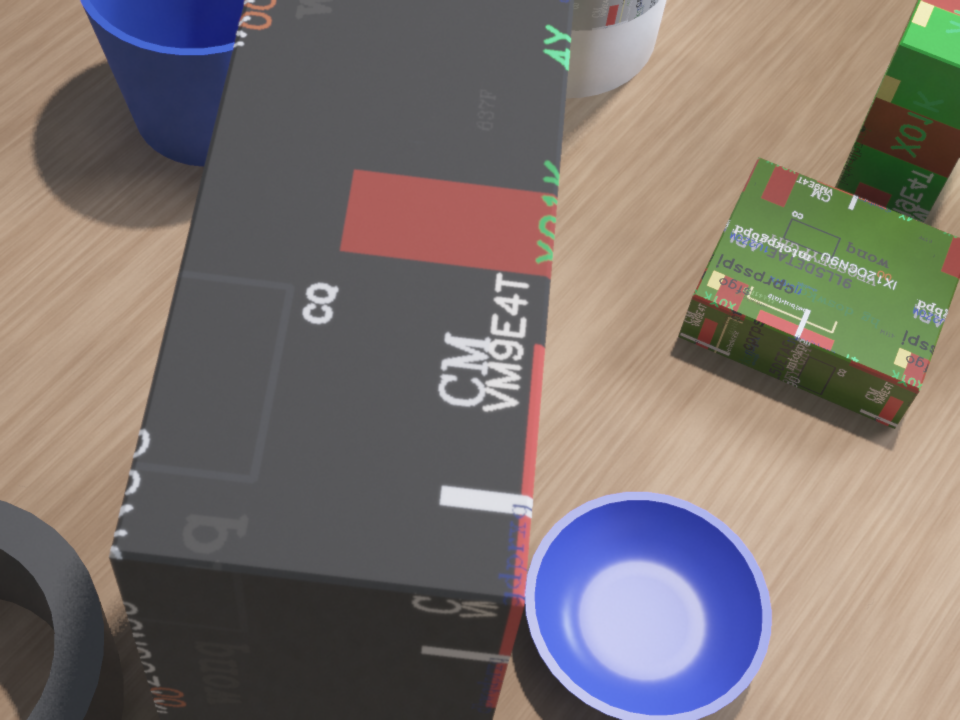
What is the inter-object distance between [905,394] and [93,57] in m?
0.350

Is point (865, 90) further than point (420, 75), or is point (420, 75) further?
point (865, 90)

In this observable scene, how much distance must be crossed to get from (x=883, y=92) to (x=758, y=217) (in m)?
0.064

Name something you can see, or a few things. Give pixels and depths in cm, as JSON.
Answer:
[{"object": "bowl", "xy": [648, 607], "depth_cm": 50.6}]

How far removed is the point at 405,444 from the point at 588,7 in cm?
40.8

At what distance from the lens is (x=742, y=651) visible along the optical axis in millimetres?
491

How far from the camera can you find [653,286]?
580mm

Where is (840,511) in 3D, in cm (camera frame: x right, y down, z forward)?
(12.9, 5.4, 53.5)

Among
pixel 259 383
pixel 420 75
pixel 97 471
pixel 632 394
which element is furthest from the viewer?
pixel 632 394

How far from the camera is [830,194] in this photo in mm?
574

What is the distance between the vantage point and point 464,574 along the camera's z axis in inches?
7.74

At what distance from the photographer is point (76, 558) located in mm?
451

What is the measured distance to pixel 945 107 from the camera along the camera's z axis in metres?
0.544

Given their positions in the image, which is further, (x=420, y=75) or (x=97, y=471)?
(x=97, y=471)

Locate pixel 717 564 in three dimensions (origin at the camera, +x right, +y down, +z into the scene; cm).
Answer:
(8.1, 6.9, 50.9)

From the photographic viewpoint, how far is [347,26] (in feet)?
0.806

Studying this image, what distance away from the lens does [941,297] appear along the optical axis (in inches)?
21.74

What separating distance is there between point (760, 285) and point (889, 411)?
0.066 m
